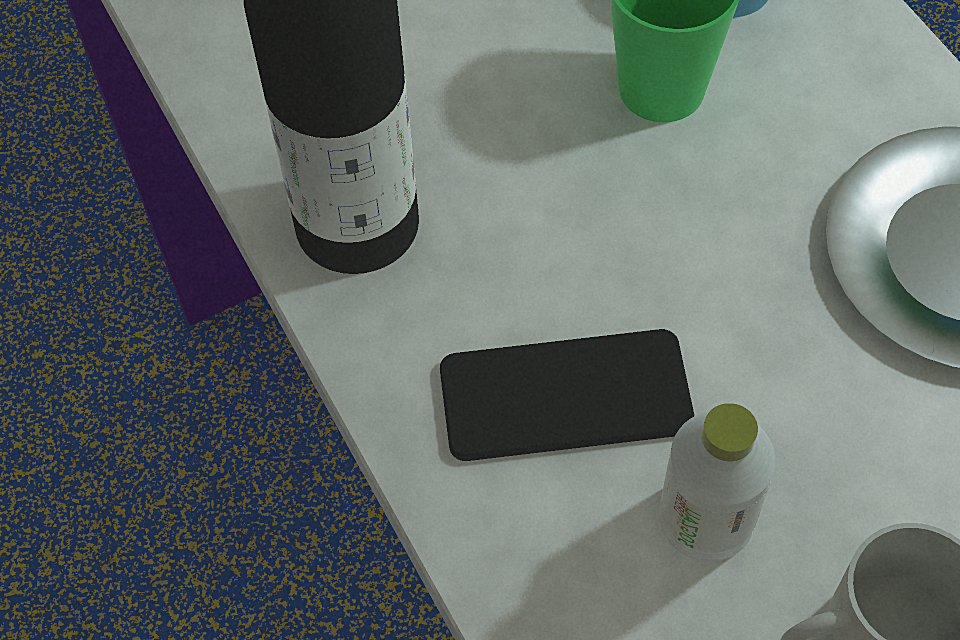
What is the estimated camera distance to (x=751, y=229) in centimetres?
106.7

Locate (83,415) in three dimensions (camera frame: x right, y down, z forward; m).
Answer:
(-0.482, 0.116, 1.852)

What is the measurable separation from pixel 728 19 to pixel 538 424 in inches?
11.88

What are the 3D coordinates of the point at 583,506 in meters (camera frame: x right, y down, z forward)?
(0.065, 0.118, 0.965)

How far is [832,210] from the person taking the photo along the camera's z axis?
1.056 m

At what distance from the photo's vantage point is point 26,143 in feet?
6.764

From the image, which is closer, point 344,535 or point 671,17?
point 671,17

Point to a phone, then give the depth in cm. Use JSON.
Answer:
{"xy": [564, 394], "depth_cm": 99.6}

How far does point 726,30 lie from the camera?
3.417 ft

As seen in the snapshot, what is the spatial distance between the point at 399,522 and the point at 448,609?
66 millimetres

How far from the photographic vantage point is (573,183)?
3.577 feet

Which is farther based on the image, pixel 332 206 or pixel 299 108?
pixel 332 206

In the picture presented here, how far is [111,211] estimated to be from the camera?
2002 mm

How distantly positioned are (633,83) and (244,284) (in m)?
0.917

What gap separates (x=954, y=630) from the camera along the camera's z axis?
907mm

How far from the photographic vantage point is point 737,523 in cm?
89.6

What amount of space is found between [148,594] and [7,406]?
314 mm

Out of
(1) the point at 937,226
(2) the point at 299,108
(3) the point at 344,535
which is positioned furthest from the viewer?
(3) the point at 344,535
